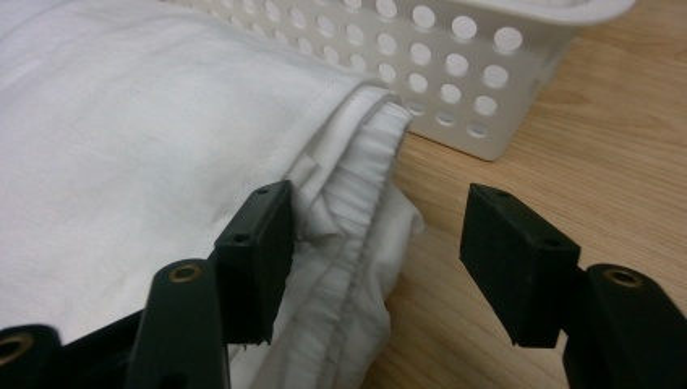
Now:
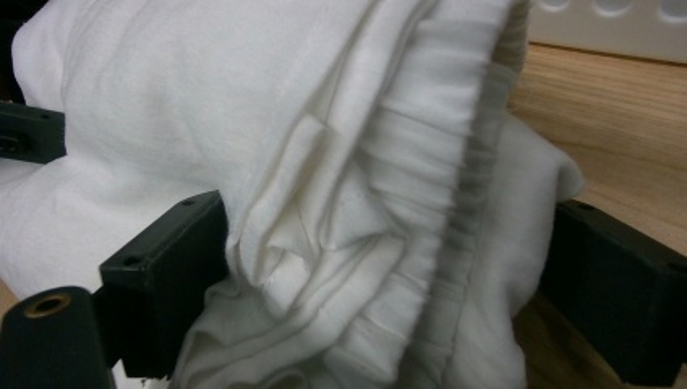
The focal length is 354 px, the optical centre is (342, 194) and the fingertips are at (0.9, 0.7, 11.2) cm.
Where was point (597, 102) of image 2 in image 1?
[439, 176]
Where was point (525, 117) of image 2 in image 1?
[396, 180]
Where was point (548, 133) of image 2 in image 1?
[410, 194]
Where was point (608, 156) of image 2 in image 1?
[442, 211]
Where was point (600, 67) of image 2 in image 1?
[441, 153]
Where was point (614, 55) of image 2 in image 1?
[451, 148]
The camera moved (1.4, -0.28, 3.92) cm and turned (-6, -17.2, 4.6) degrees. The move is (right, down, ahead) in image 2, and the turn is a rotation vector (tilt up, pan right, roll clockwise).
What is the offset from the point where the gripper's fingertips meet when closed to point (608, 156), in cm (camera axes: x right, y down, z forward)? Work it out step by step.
Match in image 1: (442, 211)
Lens distortion: small, but the shift is too small to rely on once the turn is undone
Depth by eye ~ 10.2 cm
Right of the camera = (x - centre x) * depth / focal length = (608 - 342) * 10.2 / 354 = 7.7 cm
Down from the camera = (y - centre y) * depth / focal length = (156 - 194) * 10.2 / 354 = -1.1 cm
From the fingertips = (right, down, depth) - fingertips = (7.7, -1.1, 10.2) - (0.9, 0.7, 11.2) = (6.8, -1.8, -1.0) cm
Between the fingers? no
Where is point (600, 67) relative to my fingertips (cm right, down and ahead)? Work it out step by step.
Match in image 1: (441, 153)
Lens distortion: small
Corrected for the turn = (441, 153) rotated by (6, 17.2, -4.6) degrees = (568, 92)
Shift in x = 568 - 600 = -32 px
Pixels from centre = 568 - 342 = 226 px
Depth = (focal length * move right - pixels from centre * move ahead) / shift = (354 * 1.4 - 226 * 3.92) / (-32) = (495.6 - 885.92) / (-32) = -390.32 / (-32) = 12.2 cm
Right of the camera = (x - centre x) * depth / focal length = (600 - 342) * 12.2 / 354 = 8.9 cm
Down from the camera = (y - centre y) * depth / focal length = (67 - 194) * 12.2 / 354 = -4.4 cm
From the fingertips = (right, down, depth) - fingertips = (8.9, -4.4, 12.2) - (0.9, 0.7, 11.2) = (8.0, -5.1, 1.0) cm
Between the fingers? no
